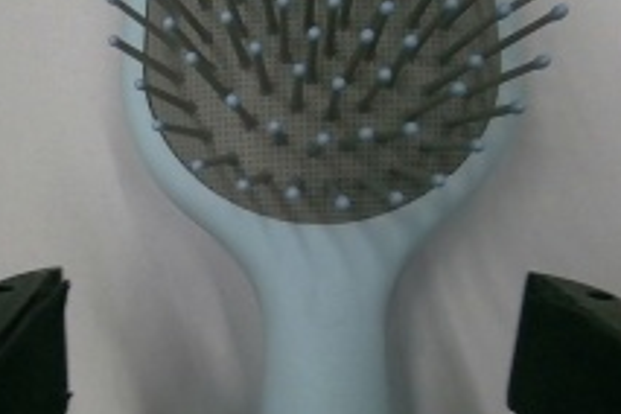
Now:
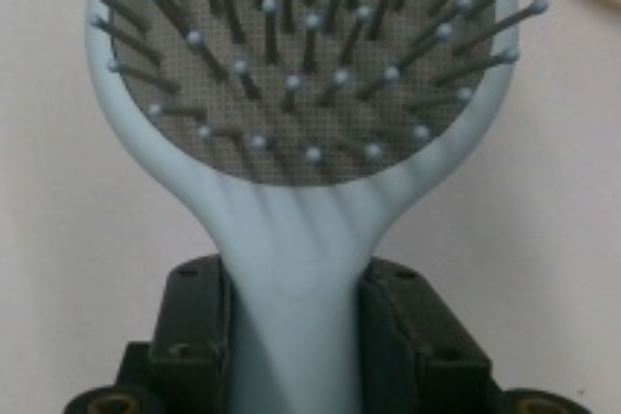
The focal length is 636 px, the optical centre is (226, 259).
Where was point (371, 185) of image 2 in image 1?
moved
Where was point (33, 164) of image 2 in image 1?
[11, 41]
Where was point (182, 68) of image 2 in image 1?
moved
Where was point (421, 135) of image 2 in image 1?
moved
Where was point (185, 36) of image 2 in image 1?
moved
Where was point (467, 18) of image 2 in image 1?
moved
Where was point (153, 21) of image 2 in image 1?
moved
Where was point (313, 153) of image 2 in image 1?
moved
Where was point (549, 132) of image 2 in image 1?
out of view
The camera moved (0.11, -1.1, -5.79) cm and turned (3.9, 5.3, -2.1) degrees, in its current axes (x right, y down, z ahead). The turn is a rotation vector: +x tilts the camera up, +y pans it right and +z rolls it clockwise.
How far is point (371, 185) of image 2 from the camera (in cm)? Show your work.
Same point in image 1: it moved, so can't triangulate
Depth by eye ≈ 8.9 cm
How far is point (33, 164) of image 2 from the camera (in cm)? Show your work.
Same point in image 1: (11, 41)
Lens distortion: small
With the camera's turn undone = (11, 41) rotated by (-3.9, -5.3, 2.1) degrees = (-44, 73)
Shift in y = 73 - 164 = -91 px
Pixels from centre = 73 - 259 = -186 px
Depth = (focal length · move down - pixels from centre · move ahead) / shift = (636 · (-1.1) - (-186) · (-5.79)) / (-91) = (-699.6 - 1076.94) / (-91) = -1776.54 / (-91) = 19.5 cm
